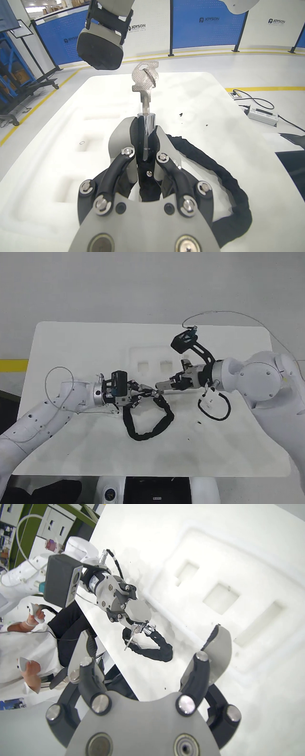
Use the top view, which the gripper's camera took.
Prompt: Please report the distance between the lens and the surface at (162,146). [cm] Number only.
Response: 9.4

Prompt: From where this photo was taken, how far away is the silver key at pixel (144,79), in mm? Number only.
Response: 101

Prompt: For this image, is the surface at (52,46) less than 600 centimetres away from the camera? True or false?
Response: true

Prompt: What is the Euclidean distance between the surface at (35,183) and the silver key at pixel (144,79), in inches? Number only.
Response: 9.8

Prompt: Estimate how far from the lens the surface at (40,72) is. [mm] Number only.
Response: 2480

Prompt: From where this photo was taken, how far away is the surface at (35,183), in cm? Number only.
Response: 18.2

